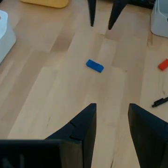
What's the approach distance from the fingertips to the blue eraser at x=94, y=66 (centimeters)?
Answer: Approximately 32.9 centimeters.
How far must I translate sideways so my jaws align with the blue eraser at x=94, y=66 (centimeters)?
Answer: From here, 2.3 centimeters to the left.
